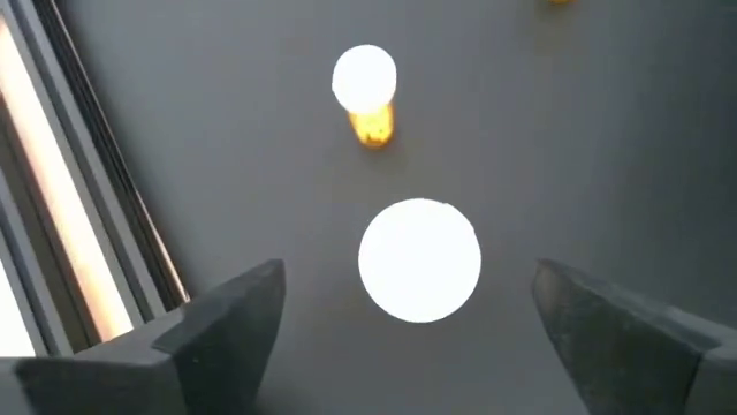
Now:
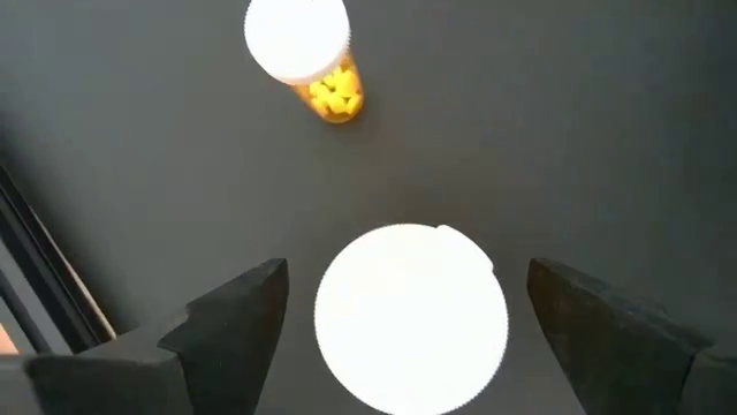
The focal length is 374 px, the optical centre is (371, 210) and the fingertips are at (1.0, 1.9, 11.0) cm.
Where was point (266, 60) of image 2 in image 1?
[342, 95]
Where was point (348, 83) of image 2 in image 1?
[385, 120]
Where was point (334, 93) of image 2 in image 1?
[374, 126]
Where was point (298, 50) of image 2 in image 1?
[363, 92]
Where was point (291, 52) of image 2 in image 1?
[359, 93]
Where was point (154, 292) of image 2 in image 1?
[220, 262]
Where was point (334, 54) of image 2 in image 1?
[385, 98]
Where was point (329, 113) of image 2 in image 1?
[368, 139]
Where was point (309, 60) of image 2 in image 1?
[369, 99]
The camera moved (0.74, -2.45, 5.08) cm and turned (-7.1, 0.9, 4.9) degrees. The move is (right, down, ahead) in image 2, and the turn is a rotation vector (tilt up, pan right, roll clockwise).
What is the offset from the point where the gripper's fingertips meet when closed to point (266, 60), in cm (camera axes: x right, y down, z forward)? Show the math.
Same point in image 1: (342, 95)
Lens distortion: small
Corrected for the turn = (342, 95) rotated by (7.1, -0.9, -4.9) degrees = (322, 45)
Parallax in x = 322 − 266 = 56 px
Pixels from centre = 322 − 371 = -49 px
Depth = (focal length × move right − pixels from centre × move ahead) ÷ parallax = (374 × 0.74 − (-49) × 5.08) ÷ 56 = (276.76 − (-248.92)) ÷ 56 = 525.68 ÷ 56 = 9.4 cm
Right of the camera = (x − centre x) × depth ÷ focal length = (266 − 371) × 9.4 ÷ 374 = -2.6 cm
Down from the camera = (y − centre y) × depth ÷ focal length = (60 − 210) × 9.4 ÷ 374 = -3.8 cm
Offset = (right, down, depth) − fingertips = (-2.6, -3.8, 9.4) − (1.0, 1.9, 11.0) = (-3.6, -5.7, -1.6) cm
Between the fingers? no
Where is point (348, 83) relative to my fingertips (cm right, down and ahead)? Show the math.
Same point in image 1: (385, 120)
Lens distortion: small
Corrected for the turn = (385, 120) rotated by (7.1, -0.9, -4.9) degrees = (369, 69)
Parallax in x = 369 − 348 = 21 px
Pixels from centre = 369 − 371 = -2 px
Depth = (focal length × move right − pixels from centre × move ahead) ÷ parallax = (374 × 0.74 − (-2) × 5.08) ÷ 21 = (276.76 − (-10.16)) ÷ 21 = 286.92 ÷ 21 = 13.7 cm
Right of the camera = (x − centre x) × depth ÷ focal length = (348 − 371) × 13.7 ÷ 374 = -0.8 cm
Down from the camera = (y − centre y) × depth ÷ focal length = (83 − 210) × 13.7 ÷ 374 = -4.7 cm
Offset = (right, down, depth) − fingertips = (-0.8, -4.7, 13.7) − (1.0, 1.9, 11.0) = (-1.8, -6.6, 2.7) cm
Between the fingers? no
